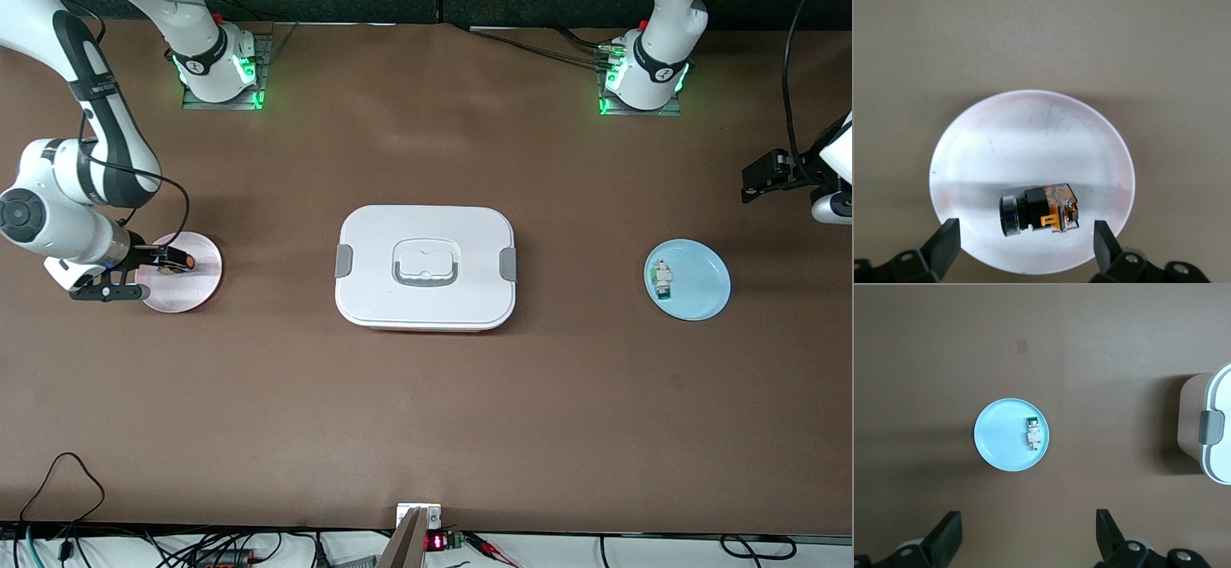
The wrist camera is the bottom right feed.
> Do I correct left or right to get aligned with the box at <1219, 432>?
That's right.
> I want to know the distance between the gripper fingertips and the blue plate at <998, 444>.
About 43.4 cm straight-line.
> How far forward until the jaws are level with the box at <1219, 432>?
26.2 cm.
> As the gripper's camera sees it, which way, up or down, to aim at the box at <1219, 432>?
Needs to go up.
